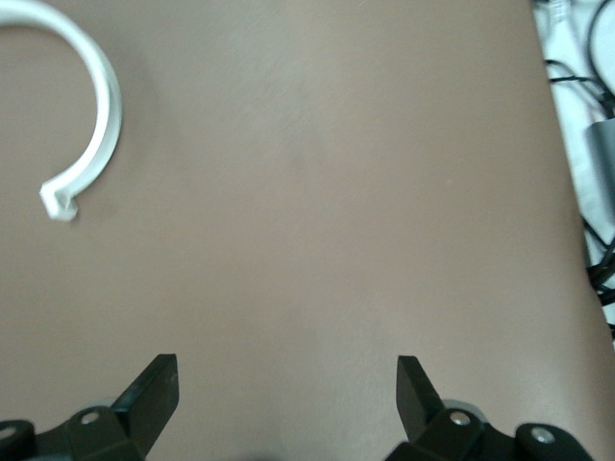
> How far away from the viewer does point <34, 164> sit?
Roughly 33 cm.
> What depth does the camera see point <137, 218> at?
Around 33 cm.
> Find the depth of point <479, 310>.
About 35 cm from the camera.
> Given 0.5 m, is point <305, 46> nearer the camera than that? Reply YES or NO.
YES.
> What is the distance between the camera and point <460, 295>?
It's 35 cm away.
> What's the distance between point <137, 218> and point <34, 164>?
My estimate is 10 cm.
